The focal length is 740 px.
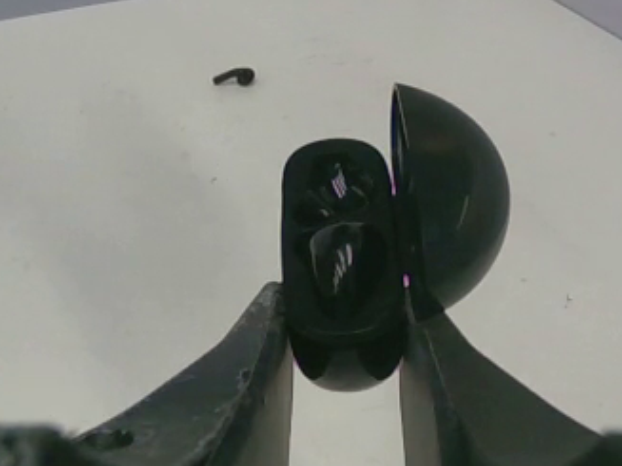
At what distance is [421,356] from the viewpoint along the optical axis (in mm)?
108

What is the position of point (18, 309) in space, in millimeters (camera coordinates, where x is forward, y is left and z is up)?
(404, 155, -40)

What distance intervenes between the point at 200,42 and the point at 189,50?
0.051ft

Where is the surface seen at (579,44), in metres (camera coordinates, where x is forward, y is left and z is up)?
(0.669, -0.250, 0.175)

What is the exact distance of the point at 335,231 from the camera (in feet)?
0.408

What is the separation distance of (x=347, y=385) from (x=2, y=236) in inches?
14.74

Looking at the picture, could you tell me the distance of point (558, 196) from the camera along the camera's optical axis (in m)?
0.493

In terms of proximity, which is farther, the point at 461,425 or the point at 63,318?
the point at 63,318

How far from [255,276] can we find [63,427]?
13.0 centimetres

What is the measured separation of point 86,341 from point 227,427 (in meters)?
0.328

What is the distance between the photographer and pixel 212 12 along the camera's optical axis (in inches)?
26.82

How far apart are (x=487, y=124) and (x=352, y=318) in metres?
0.470

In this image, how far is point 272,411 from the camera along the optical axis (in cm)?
10.1

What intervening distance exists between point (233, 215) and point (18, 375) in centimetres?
15.7

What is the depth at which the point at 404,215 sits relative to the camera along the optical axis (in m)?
0.120

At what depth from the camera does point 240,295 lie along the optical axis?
1.367 feet

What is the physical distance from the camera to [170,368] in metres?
0.378

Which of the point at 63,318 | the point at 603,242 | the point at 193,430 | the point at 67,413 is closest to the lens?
the point at 193,430

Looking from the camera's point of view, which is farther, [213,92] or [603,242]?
[213,92]

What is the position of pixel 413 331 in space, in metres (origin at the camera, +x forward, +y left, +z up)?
(0.119, -0.017, -0.016)

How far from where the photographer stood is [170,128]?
1.760 feet

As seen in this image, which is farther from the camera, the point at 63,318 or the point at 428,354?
the point at 63,318

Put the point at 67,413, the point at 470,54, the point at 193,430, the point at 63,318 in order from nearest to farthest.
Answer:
the point at 193,430 → the point at 67,413 → the point at 63,318 → the point at 470,54
